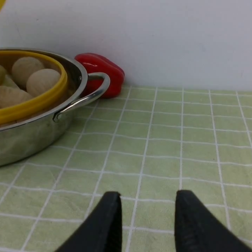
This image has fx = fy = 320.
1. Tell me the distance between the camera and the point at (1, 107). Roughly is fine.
419 mm.
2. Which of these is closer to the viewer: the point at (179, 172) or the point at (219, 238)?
The closer one is the point at (219, 238).
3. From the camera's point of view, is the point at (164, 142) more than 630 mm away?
no
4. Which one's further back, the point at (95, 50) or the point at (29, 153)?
It would be the point at (95, 50).
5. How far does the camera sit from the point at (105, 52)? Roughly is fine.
The camera is 566 mm from the point at (105, 52).
